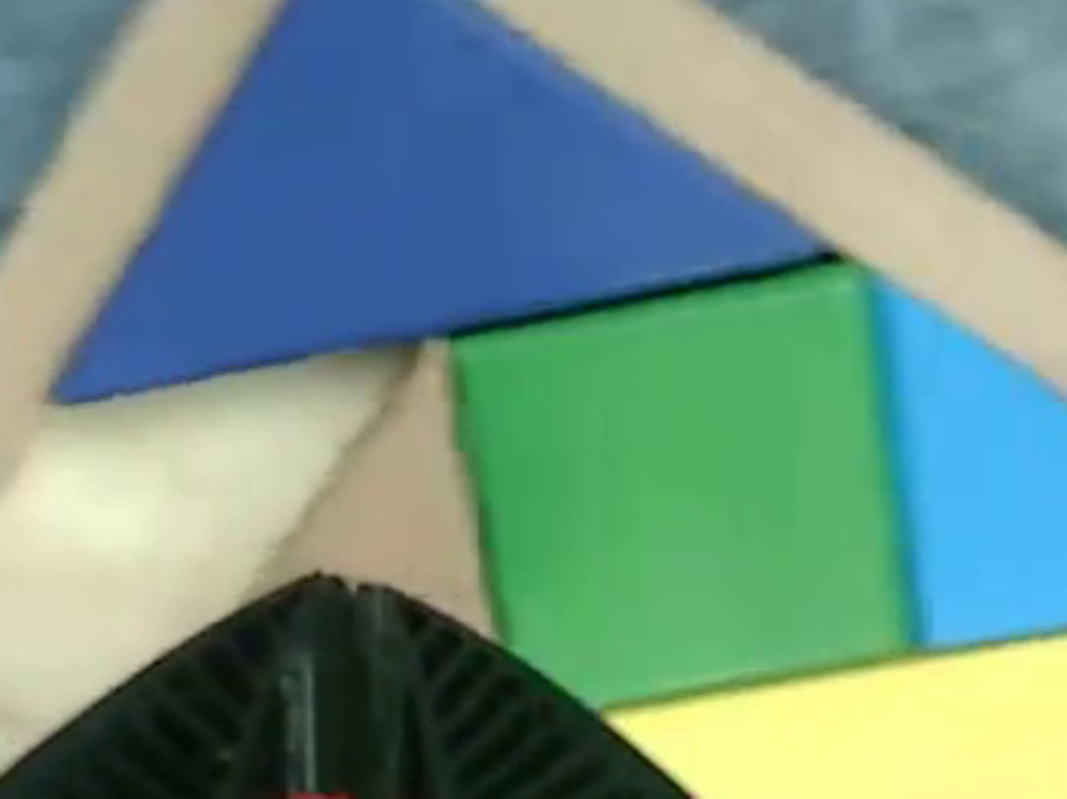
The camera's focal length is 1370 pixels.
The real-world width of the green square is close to 0.03 metres.
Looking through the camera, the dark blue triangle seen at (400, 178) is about 0.11 metres away.
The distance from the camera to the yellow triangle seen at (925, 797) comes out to 0.12 metres.
